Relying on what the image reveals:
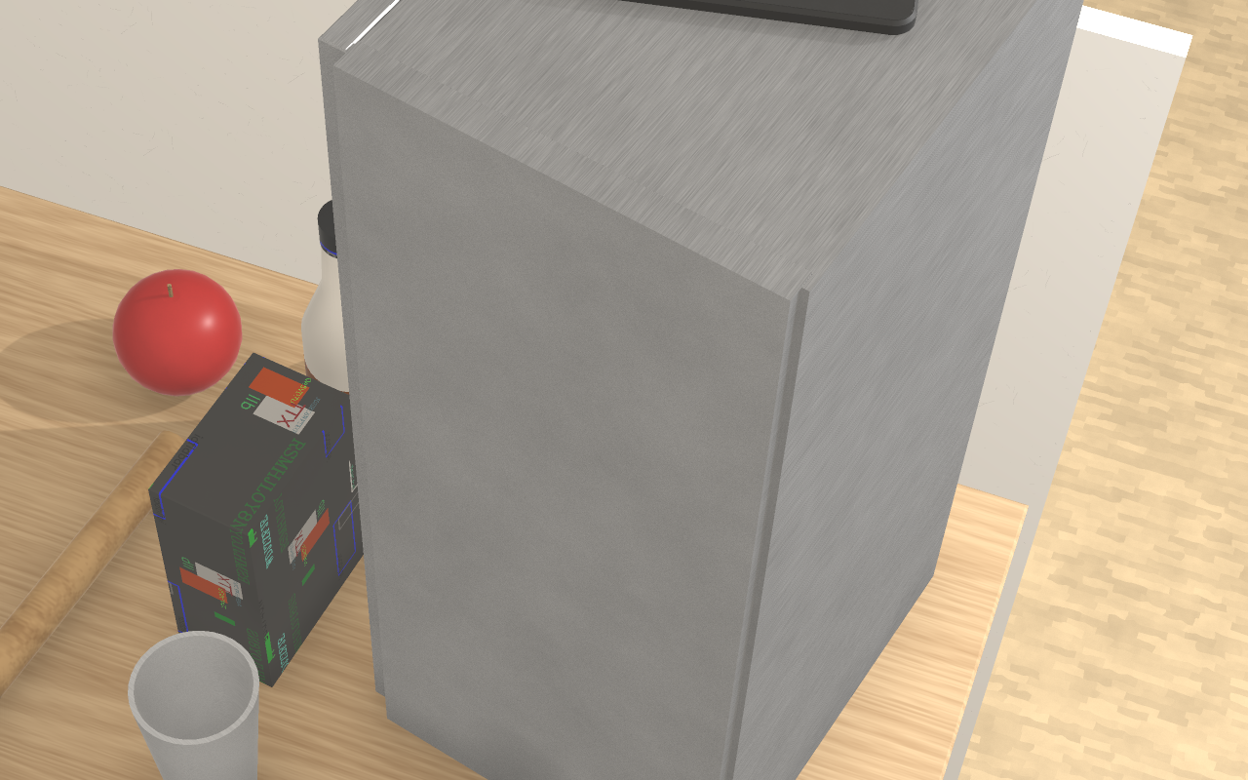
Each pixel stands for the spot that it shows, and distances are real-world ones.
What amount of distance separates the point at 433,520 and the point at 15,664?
32.8 centimetres

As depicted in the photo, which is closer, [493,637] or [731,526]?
[731,526]

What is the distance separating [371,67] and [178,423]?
1.921 ft

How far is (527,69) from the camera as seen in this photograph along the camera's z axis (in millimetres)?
963

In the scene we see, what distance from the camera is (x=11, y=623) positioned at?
1383 mm

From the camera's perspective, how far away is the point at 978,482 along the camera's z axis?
1863 mm

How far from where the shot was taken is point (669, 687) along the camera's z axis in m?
1.164

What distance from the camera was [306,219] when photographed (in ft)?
6.244

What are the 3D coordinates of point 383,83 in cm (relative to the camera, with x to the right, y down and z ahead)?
(-9.4, -12.0, 95.5)

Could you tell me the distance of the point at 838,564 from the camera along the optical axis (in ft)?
3.896

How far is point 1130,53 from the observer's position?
4.858 ft

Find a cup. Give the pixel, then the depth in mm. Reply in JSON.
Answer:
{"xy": [198, 705], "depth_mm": 1330}

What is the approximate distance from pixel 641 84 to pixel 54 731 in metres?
0.610

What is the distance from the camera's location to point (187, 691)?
1.318m

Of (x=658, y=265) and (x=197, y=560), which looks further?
(x=197, y=560)

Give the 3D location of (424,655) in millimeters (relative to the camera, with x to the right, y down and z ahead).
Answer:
(-106, 141, 1296)

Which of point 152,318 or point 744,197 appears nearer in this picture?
point 744,197

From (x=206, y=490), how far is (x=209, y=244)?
2.378 feet
